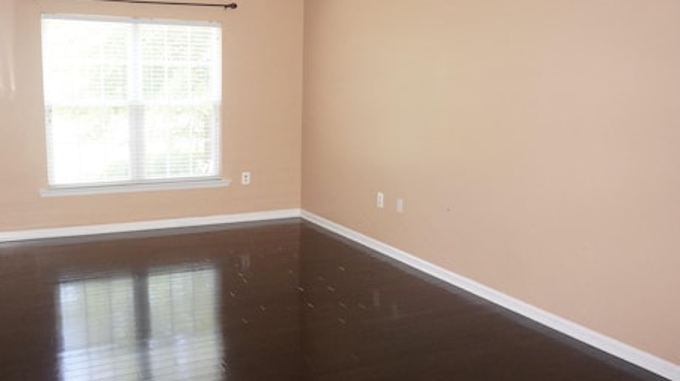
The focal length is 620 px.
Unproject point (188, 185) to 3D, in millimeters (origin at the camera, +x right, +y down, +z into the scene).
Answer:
(-1405, -48, 5630)

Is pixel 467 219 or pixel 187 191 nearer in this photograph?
pixel 467 219

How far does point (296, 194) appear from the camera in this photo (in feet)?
20.3

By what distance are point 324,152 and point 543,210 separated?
2562mm

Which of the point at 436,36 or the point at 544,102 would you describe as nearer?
the point at 544,102

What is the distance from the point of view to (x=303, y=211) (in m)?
6.16

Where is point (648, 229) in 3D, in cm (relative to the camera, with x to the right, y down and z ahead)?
(145, 18, 305)

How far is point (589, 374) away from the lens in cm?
300

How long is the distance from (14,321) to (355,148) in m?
2.99

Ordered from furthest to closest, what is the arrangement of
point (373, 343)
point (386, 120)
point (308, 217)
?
point (308, 217) → point (386, 120) → point (373, 343)

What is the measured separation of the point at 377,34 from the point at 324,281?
2.01 metres

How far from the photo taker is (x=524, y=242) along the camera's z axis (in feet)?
12.2

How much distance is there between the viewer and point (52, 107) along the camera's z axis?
16.3 ft

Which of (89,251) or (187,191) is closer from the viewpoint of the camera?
(89,251)

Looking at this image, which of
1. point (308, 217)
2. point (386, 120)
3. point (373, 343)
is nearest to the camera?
point (373, 343)

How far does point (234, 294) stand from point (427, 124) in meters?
1.79

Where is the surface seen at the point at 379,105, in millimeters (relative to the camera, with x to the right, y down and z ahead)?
(306, -676, 4934)

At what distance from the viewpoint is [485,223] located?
13.1 ft

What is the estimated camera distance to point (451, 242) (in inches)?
169

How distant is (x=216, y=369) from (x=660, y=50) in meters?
2.50

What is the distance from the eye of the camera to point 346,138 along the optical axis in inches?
213

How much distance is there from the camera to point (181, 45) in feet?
17.7

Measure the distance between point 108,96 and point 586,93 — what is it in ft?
12.3
